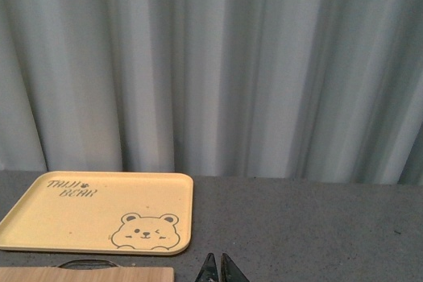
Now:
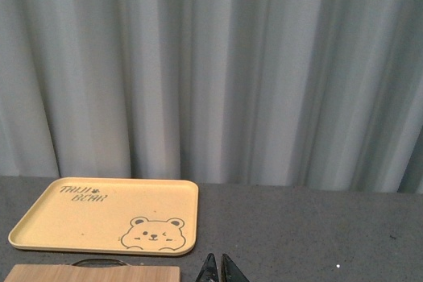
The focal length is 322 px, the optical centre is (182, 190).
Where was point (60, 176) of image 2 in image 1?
[47, 169]
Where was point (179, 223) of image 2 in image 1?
[173, 219]
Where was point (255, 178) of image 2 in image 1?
[252, 170]
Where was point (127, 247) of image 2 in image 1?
[118, 246]
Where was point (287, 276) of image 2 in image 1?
[287, 276]
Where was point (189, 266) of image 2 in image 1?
[184, 266]
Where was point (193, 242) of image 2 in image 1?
[188, 240]
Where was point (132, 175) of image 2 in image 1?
[124, 168]
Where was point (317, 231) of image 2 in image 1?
[318, 227]
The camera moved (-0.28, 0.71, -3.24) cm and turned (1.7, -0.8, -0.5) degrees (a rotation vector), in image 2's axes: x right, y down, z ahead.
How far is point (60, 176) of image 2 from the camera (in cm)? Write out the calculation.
Same point in image 1: (47, 169)
Lens distortion: small
Corrected for the turn = (47, 169) rotated by (-1.7, 0.8, 0.5) degrees = (53, 178)
Shift in x = 53 - 60 = -7 px, too small to triangulate
Depth by eye ≈ 74.8 cm
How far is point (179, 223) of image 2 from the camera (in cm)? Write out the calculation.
Same point in image 1: (173, 219)
Lens distortion: small
Corrected for the turn = (173, 219) rotated by (-1.7, 0.8, 0.5) degrees = (177, 229)
Shift in y = 229 - 223 = 6 px, too small to triangulate
Depth by eye ≈ 57.5 cm
